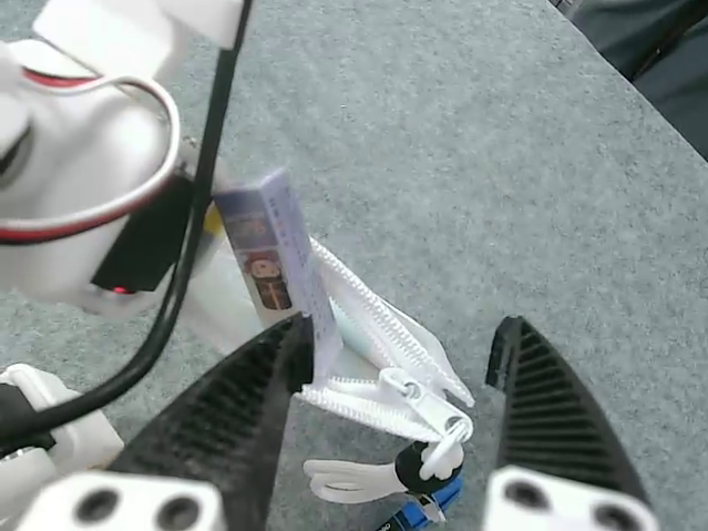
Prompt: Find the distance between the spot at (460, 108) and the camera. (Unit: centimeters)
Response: 41.7

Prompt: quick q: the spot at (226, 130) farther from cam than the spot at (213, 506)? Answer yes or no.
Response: yes

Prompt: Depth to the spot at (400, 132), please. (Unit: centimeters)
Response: 40.2

